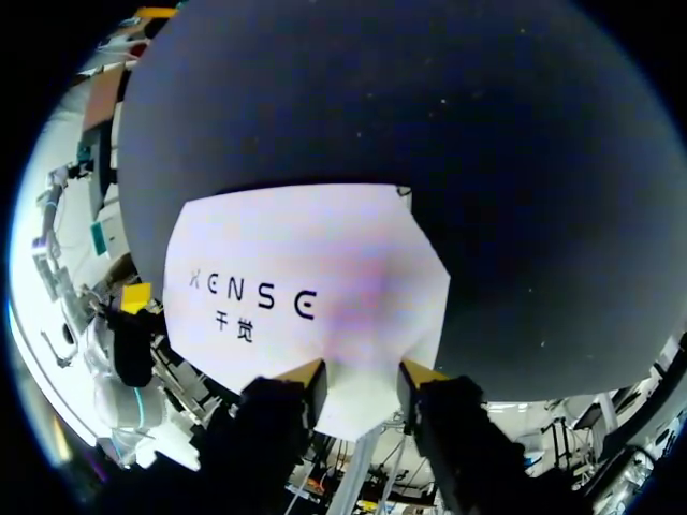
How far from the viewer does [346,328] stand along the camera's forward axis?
10.6 cm

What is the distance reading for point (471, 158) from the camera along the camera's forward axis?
0.112 m

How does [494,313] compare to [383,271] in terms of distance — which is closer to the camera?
[383,271]

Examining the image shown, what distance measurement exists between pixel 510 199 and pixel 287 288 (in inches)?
5.75

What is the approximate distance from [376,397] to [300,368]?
44mm

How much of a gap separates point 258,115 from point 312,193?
10.8 centimetres

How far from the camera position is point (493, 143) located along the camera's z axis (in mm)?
103

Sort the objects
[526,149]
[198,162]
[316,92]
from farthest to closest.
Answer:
[198,162]
[316,92]
[526,149]

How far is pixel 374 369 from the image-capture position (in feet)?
0.343

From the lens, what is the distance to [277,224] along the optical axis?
0.396 feet

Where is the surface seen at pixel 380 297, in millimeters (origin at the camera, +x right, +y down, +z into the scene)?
(10, 10, 103)

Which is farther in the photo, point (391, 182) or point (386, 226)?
point (391, 182)

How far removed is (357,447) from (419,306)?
3.274ft

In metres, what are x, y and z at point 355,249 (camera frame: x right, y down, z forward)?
(-0.001, -0.012, 0.106)

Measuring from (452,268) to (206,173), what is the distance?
0.823 feet

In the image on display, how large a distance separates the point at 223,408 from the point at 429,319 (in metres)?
2.758

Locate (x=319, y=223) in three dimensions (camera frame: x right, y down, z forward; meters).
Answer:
(-0.020, -0.027, 0.113)

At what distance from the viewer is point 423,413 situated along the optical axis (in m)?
0.071

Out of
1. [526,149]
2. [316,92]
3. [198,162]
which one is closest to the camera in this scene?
[526,149]

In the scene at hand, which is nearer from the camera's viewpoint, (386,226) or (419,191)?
(386,226)

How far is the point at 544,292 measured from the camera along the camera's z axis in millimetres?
128

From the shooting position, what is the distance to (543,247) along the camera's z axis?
0.383 ft

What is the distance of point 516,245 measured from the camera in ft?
0.408
